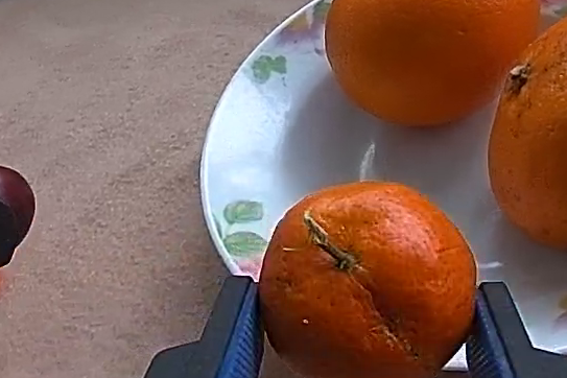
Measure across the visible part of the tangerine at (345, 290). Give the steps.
Actual span ~ 3.8 cm
Edges: (259, 290), (476, 290)
Apparent span = 476 - 259 = 217 px
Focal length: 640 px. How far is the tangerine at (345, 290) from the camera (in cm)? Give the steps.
Distance from the camera = focal length * actual span / apparent span = 640 * 3.8 / 217 = 11.2 cm
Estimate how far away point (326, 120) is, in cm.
23.8
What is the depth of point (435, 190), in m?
0.216
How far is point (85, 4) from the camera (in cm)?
38.1
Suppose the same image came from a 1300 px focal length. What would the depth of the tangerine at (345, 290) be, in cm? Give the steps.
Distance from the camera = focal length * actual span / apparent span = 1300 * 3.8 / 217 = 22.8 cm
